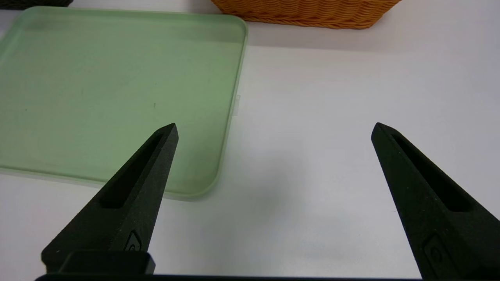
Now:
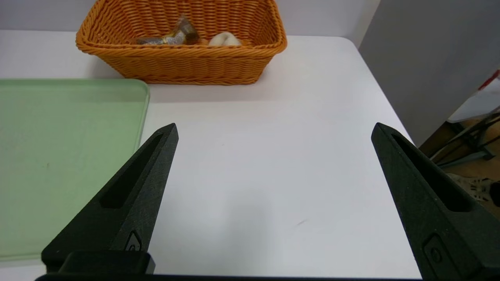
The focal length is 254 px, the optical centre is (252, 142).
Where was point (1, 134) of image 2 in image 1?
[116, 68]
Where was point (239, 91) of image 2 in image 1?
[349, 38]
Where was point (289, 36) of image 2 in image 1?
out of view
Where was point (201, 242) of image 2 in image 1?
[292, 206]
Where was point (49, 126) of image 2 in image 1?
[153, 63]
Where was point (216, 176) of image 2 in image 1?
[313, 140]
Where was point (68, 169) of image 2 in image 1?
[172, 111]
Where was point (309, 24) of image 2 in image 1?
out of view
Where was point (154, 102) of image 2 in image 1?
[252, 44]
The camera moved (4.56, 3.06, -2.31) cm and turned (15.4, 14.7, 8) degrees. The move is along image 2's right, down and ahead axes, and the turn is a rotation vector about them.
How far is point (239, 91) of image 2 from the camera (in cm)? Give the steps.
In image 1: (349, 38)
Lens distortion: small
Corrected for the turn = (349, 38) rotated by (-15.4, -14.7, -8) degrees = (267, 108)
Shift in x = 267 − 239 = 28 px
Pixels from centre = 267 − 252 = 15 px
Depth = (focal length × move right − pixels from centre × move ahead) / shift = (254 × 4.56 − 15 × (-2.31)) / 28 = (1158.24 − (-34.65)) / 28 = 1192.89 / 28 = 42.6 cm
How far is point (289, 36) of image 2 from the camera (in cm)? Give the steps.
In image 1: out of view, so can't triangulate
Depth ≈ 55.4 cm
